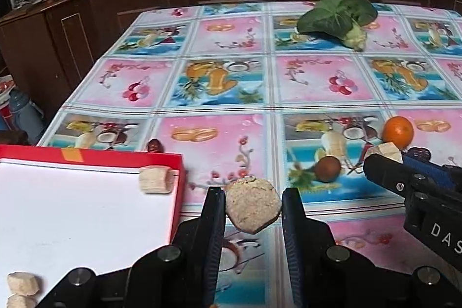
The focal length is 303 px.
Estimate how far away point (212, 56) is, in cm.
49.1
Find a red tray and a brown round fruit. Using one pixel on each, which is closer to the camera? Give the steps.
Red tray: at (44, 219), depth ≈ 23.0 cm
Brown round fruit: at (328, 168), depth ≈ 26.6 cm
Comparison: 23.0 < 26.6
Closer: red tray
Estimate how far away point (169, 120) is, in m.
0.362
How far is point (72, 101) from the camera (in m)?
0.386
